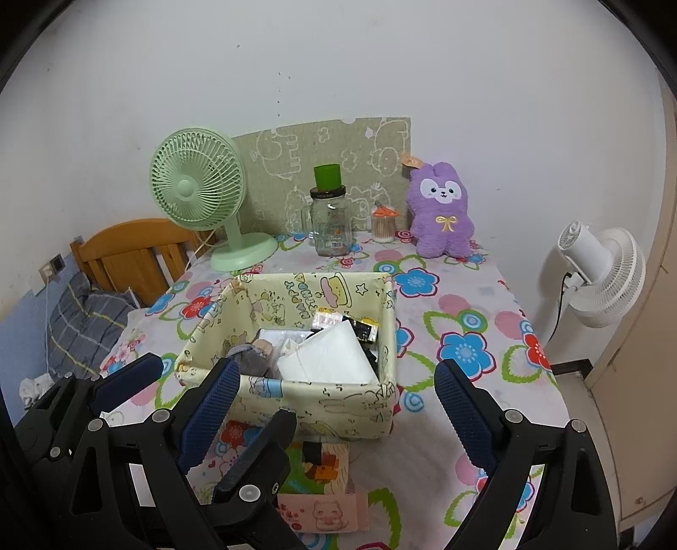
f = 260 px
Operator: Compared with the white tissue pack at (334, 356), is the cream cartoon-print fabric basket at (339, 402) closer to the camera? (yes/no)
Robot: Yes.
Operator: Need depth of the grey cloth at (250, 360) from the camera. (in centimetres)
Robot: I'd say 26.0 cm.
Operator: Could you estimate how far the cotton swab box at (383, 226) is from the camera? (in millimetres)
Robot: It's roughly 556 mm from the lens.
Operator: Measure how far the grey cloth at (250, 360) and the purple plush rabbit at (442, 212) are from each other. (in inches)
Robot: About 17.1 in apart.
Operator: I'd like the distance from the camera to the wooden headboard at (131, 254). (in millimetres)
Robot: That's 760 mm.
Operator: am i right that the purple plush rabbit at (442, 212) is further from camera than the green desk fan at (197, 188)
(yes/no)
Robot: Yes.
